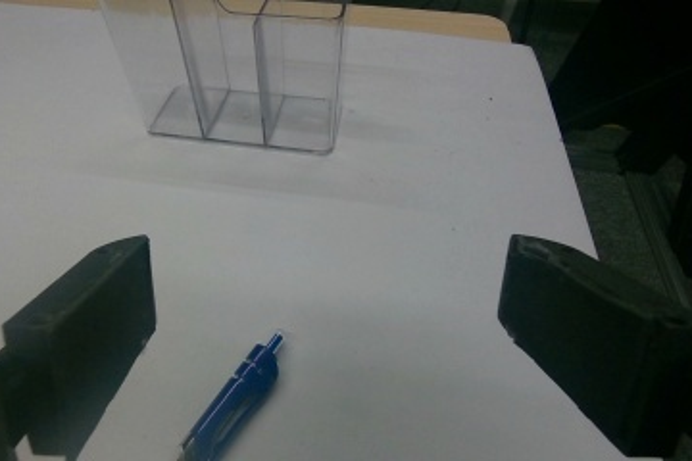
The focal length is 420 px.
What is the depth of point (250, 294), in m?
0.20
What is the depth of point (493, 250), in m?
0.22
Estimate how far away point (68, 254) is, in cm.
22.2
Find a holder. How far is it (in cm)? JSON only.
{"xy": [247, 95], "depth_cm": 24.4}
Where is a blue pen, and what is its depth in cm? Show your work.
Location: (237, 404)
Endpoints: (222, 391), (248, 410)
Apparent span = √((248 − 222)² + (410 − 391)²) = 32 px
Physical span ≈ 1.3 cm
Distance from the camera = focal length × physical span ÷ apparent span = 420 × 1.3 ÷ 32 = 17.1 cm
